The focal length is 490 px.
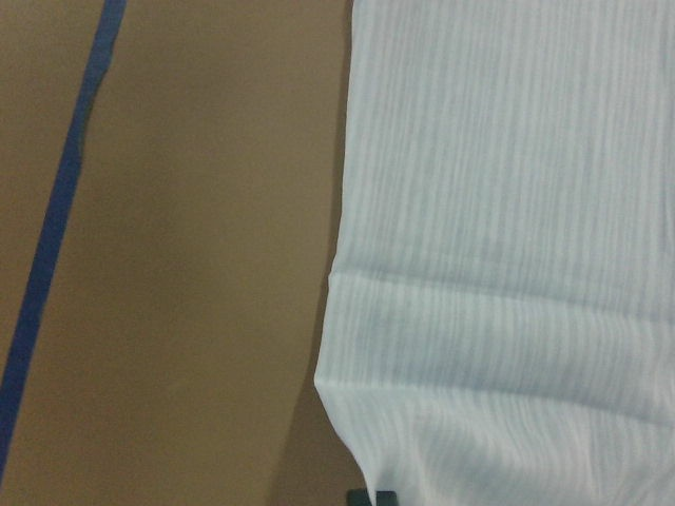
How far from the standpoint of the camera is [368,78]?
21.5cm

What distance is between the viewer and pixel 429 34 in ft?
0.71

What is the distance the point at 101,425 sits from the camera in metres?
0.20

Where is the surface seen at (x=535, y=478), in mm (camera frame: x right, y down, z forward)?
(78, 87, 193)

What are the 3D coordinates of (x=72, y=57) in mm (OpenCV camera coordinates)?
(-117, -88, 216)

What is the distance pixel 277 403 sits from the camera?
0.653ft

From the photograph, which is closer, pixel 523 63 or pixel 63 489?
pixel 63 489

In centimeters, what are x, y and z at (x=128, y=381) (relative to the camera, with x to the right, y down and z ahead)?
(-8.5, 5.1, 20.0)

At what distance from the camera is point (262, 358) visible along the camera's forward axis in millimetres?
201

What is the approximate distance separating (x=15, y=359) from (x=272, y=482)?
117mm

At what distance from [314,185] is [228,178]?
0.04 meters

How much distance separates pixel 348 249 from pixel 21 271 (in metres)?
0.14

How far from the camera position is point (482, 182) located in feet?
0.69

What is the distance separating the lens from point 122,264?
205mm

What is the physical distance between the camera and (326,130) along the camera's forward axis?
0.21m

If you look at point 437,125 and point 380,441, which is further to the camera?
point 437,125

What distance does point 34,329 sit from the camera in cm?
20.2

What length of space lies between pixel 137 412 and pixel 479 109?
19.2cm

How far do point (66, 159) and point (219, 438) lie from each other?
0.13 m

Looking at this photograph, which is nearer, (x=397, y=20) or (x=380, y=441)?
(x=380, y=441)

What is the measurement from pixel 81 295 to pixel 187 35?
12.2cm
